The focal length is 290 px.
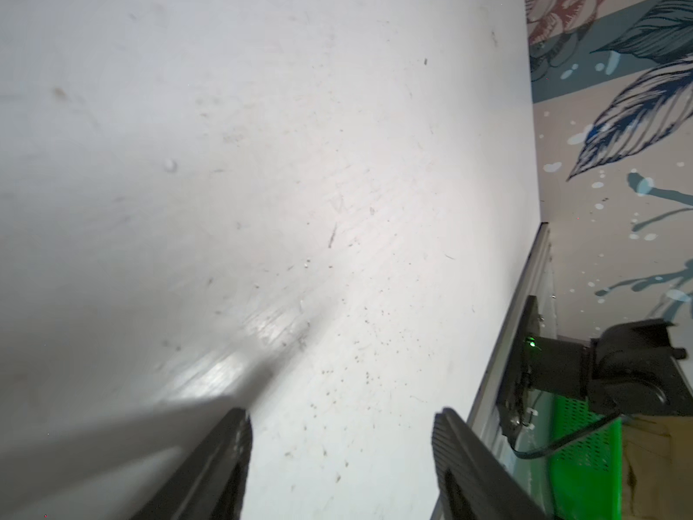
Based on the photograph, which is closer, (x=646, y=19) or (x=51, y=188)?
(x=51, y=188)

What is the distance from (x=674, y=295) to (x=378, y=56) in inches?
27.84

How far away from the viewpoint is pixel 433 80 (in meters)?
0.201

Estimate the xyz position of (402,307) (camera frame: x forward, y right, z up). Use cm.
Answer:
(17.3, 3.3, -2.6)

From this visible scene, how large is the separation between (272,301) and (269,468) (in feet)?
0.183

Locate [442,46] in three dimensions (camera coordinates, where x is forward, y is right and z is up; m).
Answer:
(0.211, 0.070, 0.145)

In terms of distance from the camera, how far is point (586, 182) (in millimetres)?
527

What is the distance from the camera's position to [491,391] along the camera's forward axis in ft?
0.991

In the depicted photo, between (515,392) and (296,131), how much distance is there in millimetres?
362

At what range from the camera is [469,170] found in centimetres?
25.4

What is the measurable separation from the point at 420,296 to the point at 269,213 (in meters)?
0.121

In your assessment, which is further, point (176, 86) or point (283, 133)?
point (283, 133)

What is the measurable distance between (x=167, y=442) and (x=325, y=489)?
7.6cm

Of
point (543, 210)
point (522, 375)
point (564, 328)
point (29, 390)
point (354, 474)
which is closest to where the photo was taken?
point (29, 390)

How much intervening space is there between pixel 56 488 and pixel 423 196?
190mm

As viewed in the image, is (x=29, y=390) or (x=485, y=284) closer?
(x=29, y=390)

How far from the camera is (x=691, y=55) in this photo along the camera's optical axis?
0.397 m

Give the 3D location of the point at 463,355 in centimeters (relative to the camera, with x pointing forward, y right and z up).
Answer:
(24.9, 9.8, -7.4)

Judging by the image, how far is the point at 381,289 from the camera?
6.16 inches

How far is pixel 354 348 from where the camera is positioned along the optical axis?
140 mm

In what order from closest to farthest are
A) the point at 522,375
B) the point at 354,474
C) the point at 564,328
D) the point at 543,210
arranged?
1. the point at 354,474
2. the point at 522,375
3. the point at 543,210
4. the point at 564,328

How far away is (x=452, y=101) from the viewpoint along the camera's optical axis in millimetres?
224

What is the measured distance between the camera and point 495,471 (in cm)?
7.0
